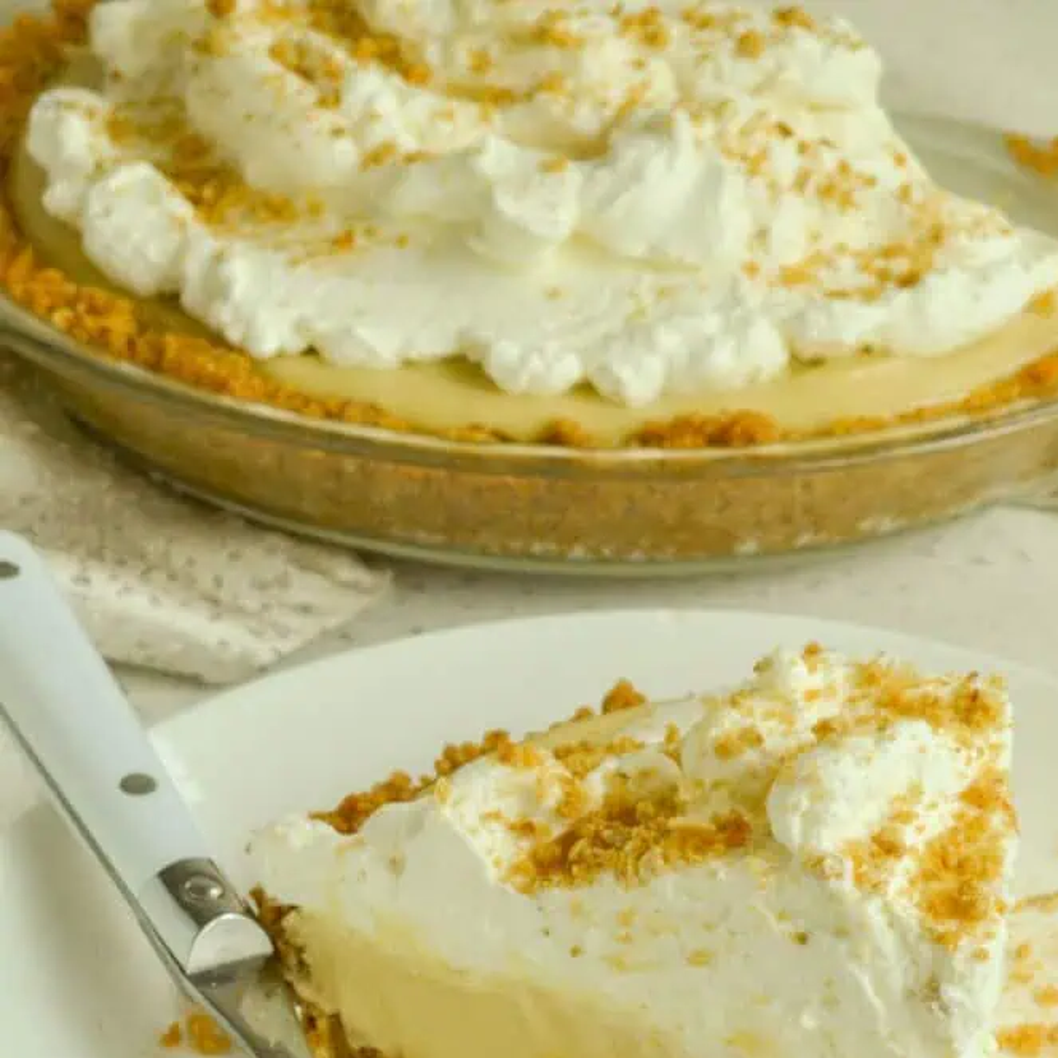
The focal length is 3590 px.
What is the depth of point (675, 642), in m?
0.63
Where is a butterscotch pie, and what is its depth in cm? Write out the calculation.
Position in the image: (685, 950)
Edges: (267, 910), (999, 969)
Size in the image = sqrt((999 - 267)^2 + (969 - 910)^2) = 734 px
Physical size: about 10.9 cm
Distance = focal length * physical size / size in the image = 3590 * 10.9 / 734 = 53.3 cm
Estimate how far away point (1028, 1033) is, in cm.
55.1
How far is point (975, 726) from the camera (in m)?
0.55
